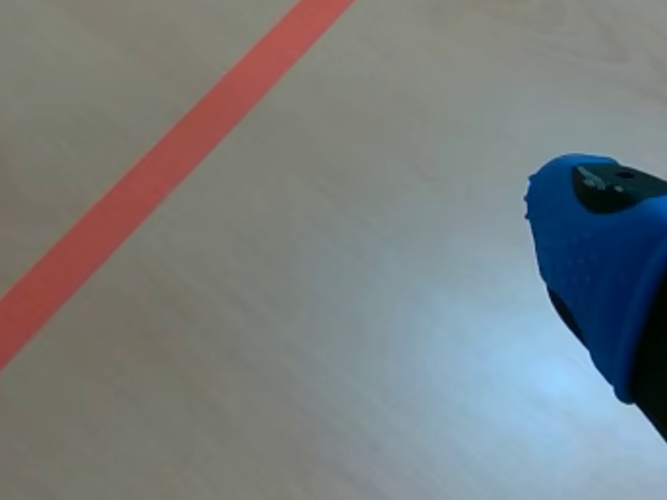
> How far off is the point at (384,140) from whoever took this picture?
332mm
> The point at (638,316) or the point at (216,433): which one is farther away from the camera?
the point at (216,433)
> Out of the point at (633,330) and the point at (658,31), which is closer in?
the point at (633,330)
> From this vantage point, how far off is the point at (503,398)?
296mm
